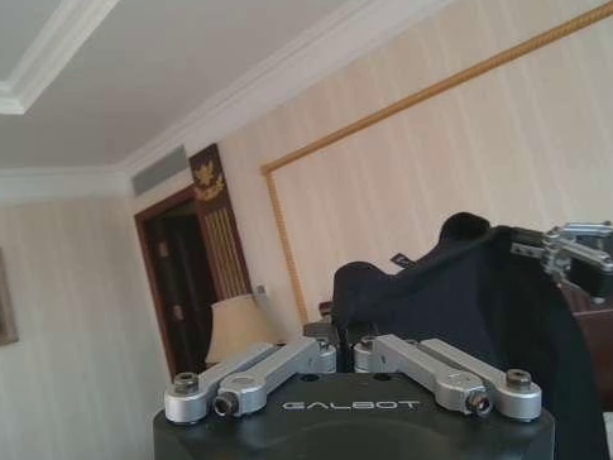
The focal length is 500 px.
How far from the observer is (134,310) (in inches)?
144.13

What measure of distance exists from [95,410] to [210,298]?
105.5cm

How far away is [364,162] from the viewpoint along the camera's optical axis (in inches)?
91.15

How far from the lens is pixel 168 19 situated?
6.583 feet

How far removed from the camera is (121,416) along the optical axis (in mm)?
3428

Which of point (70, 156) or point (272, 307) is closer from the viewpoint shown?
point (272, 307)

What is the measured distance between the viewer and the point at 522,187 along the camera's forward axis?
6.084ft

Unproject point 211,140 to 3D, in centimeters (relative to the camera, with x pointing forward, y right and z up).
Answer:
(305.2, -58.3, 54.9)

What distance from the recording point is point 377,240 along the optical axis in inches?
91.60

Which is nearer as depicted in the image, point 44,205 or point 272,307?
point 272,307

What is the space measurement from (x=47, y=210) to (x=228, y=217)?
4.415ft

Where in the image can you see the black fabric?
(498, 324)

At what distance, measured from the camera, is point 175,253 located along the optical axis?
12.529 feet

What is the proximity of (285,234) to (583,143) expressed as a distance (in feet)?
4.977

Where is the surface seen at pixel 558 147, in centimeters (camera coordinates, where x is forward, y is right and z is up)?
(175.3, 89.5, 29.5)

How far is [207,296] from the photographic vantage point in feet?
12.369

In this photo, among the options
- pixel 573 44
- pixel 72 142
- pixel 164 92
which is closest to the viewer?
pixel 573 44

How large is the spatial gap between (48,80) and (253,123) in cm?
103.9
